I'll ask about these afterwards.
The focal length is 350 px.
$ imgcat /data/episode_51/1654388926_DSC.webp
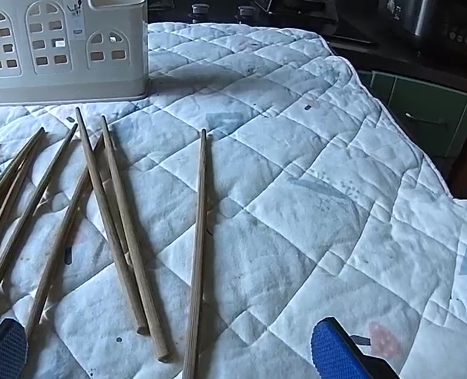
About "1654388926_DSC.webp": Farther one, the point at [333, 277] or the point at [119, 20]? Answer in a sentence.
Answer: That would be the point at [119, 20].
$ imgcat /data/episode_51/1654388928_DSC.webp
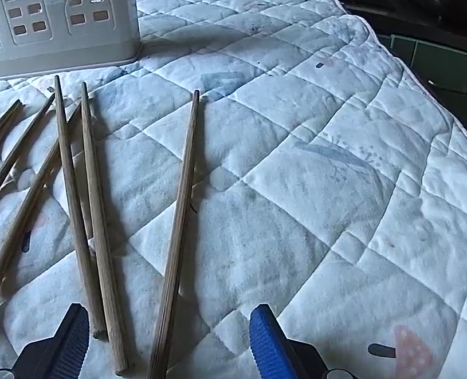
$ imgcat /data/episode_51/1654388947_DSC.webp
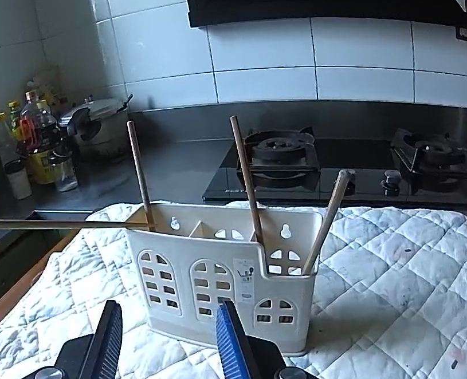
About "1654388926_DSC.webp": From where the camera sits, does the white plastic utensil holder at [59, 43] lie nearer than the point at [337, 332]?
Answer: nope
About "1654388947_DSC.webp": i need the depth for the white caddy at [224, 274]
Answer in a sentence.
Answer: It's roughly 32.2cm from the lens.
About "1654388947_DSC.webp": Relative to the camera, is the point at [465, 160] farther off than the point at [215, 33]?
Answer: nope
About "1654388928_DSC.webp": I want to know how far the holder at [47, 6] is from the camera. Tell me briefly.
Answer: Roughly 26.4cm.
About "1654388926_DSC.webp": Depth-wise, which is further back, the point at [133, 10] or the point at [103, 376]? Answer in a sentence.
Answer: The point at [133, 10] lies farther out.
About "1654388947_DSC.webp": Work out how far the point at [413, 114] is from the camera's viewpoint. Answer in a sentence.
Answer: The depth is 102.1cm.
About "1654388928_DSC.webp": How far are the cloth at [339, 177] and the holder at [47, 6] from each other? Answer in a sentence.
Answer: They're about 29.0cm apart.
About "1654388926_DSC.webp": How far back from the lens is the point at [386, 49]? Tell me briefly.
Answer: About 78.2cm from the camera.
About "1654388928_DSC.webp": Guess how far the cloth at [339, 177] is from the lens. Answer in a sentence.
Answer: I'd say 21.4cm.
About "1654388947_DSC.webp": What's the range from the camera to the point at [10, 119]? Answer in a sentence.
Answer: Its depth is about 93.6cm.
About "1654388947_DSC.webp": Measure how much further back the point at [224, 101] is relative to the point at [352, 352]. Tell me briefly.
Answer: 81.7cm.
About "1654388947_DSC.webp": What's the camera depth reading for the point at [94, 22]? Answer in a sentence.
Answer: That's 110.6cm.
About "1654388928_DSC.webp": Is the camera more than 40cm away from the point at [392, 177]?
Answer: nope
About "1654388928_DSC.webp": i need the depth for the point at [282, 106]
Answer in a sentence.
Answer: It's about 26.9cm away.
